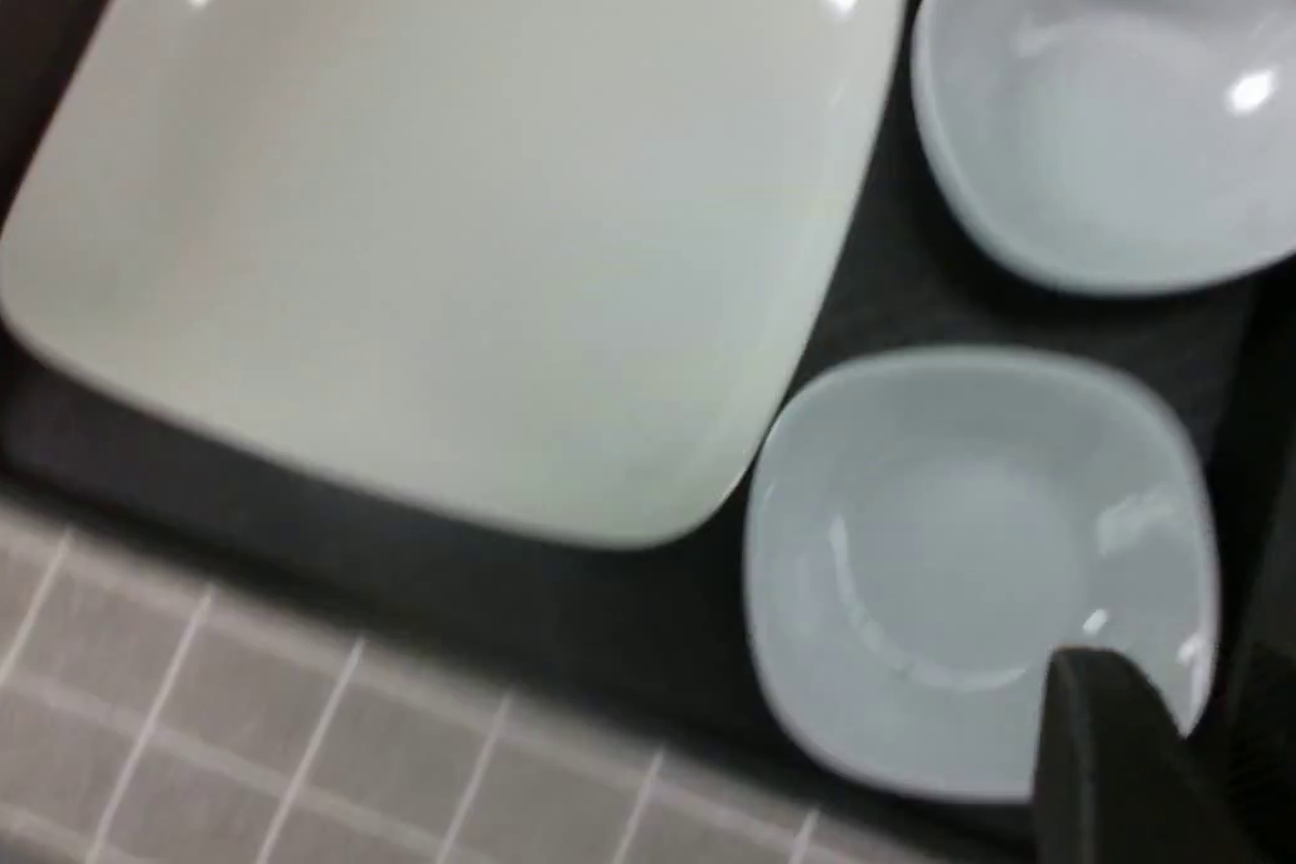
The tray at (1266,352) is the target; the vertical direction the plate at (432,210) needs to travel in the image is down.
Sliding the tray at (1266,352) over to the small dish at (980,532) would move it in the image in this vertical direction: down.
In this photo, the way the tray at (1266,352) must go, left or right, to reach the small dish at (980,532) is left.
